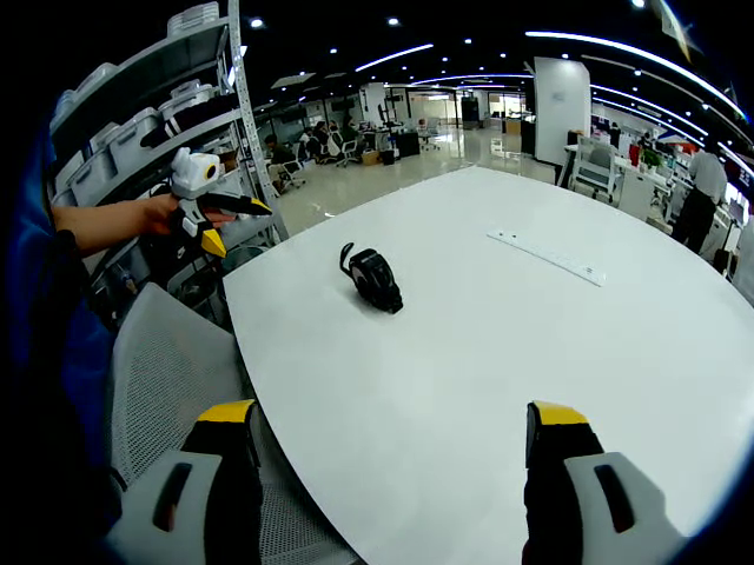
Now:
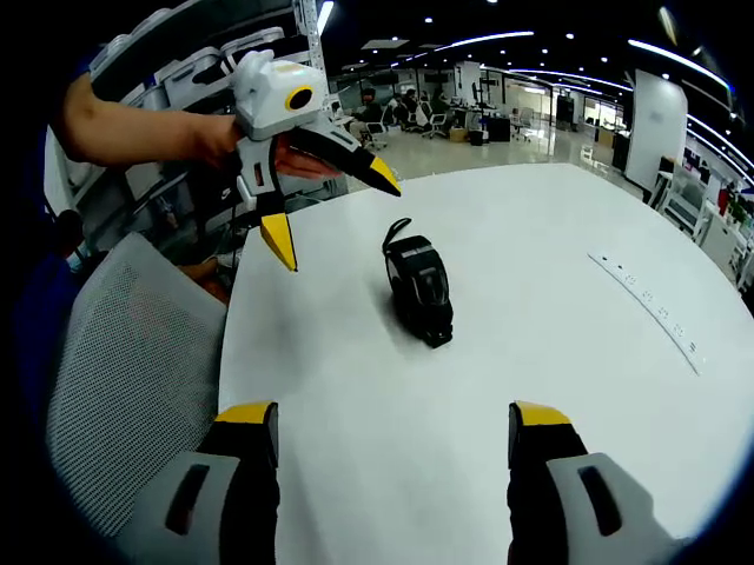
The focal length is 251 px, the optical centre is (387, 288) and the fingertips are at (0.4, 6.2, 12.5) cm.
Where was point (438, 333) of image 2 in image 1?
[393, 303]
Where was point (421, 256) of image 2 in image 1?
[372, 259]
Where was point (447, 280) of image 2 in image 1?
[391, 270]
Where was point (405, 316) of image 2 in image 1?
[371, 298]
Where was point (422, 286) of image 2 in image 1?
[378, 276]
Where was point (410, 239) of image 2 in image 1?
[363, 252]
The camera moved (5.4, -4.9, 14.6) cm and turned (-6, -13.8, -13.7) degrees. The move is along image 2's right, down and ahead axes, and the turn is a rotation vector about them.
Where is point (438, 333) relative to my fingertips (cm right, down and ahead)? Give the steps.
Match in image 1: (393, 303)
Lens distortion: small
Corrected for the turn = (393, 303) rotated by (6, 13.8, 13.7) degrees = (454, 285)
Disparity in y = 285 - 333 = -48 px
Pixels from centre = 285 - 288 = -3 px
Depth = (focal length * move down - pixels from centre * move ahead) / disparity = (251 * (-4.9) - (-3) * 14.6) / (-48) = (-1229.9 - (-43.8)) / (-48) = -1186.1 / (-48) = 24.7 cm
Right of the camera ≈ 5.2 cm
Down from the camera ≈ 4.5 cm
From the fingertips = (right, down, depth) - fingertips = (5.2, 4.5, 24.7) - (0.4, 6.2, 12.5) = (4.8, -1.7, 12.2) cm
Between the fingers? no
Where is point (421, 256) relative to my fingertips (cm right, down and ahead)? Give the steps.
Match in image 1: (372, 259)
Lens distortion: small
Corrected for the turn = (372, 259) rotated by (6, 13.8, 13.7) degrees = (444, 236)
Disparity in x = 444 - 421 = 23 px
Pixels from centre = 444 - 387 = 57 px
Depth = (focal length * move right - pixels from centre * move ahead) / disparity = (251 * 5.4 - 57 * 14.6) / 23 = (1355.4 - 832.2) / 23 = 523.2 / 23 = 22.7 cm
Right of the camera = (x - centre x) * depth / focal length = (421 - 387) * 22.7 / 251 = 3.1 cm
Down from the camera = (y - centre y) * depth / focal length = (256 - 288) * 22.7 / 251 = -2.9 cm
From the fingertips = (right, down, depth) - fingertips = (3.1, -2.9, 22.7) - (0.4, 6.2, 12.5) = (2.7, -9.1, 10.2) cm
Between the fingers? no
